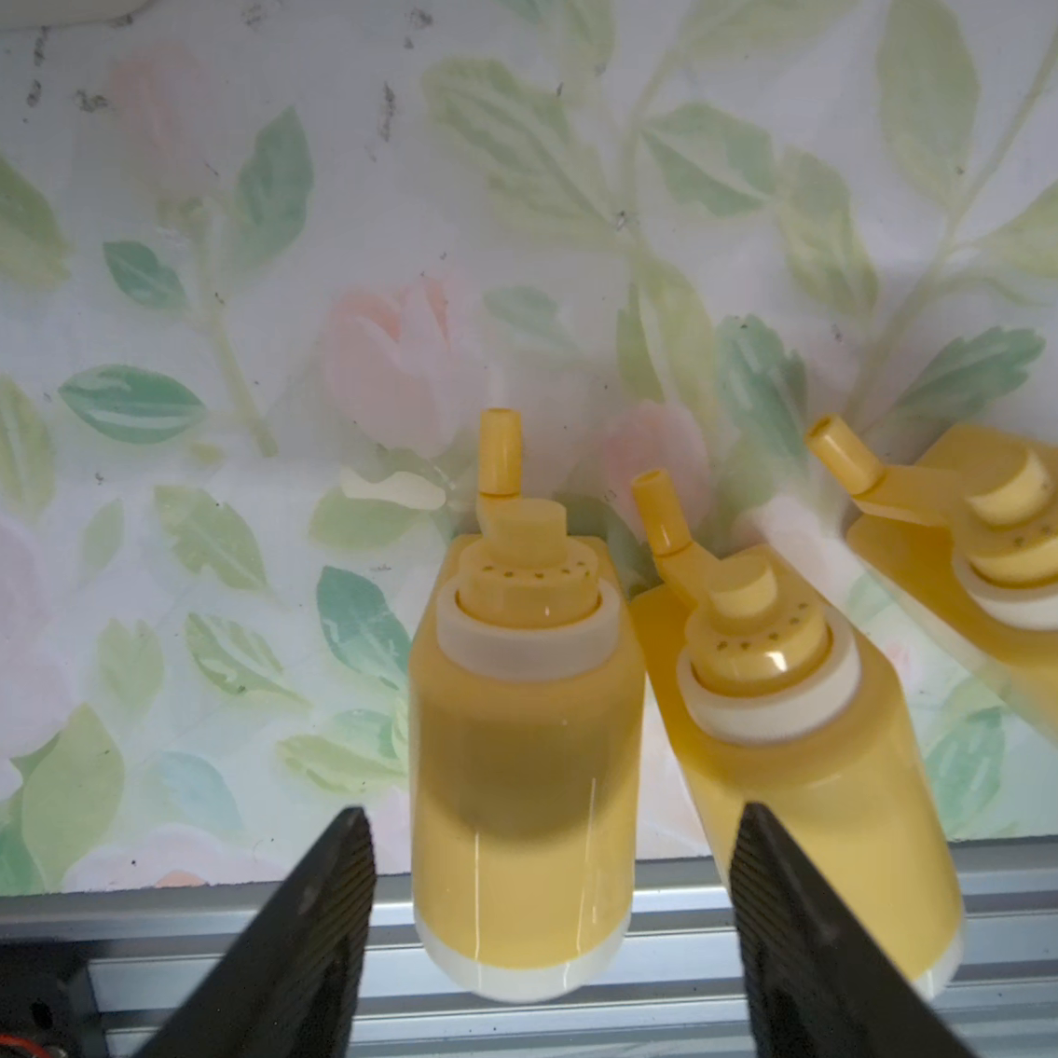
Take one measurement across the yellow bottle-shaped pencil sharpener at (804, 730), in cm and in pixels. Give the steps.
Real span: about 4.2 cm
Edge pixels: (682, 768), (903, 700)
Apparent span = sqrt((903 - 682)^2 + (768 - 700)^2) = 231 px
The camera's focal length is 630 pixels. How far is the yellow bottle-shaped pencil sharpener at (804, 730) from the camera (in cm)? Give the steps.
Distance = focal length * real span / apparent span = 630 * 4.2 / 231 = 11.5 cm
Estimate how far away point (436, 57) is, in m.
0.16
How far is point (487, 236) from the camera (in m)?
0.17
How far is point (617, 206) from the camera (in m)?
0.17
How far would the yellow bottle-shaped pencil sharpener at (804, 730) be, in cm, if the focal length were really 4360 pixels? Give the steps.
Distance = focal length * real span / apparent span = 4360 * 4.2 / 231 = 79.3 cm
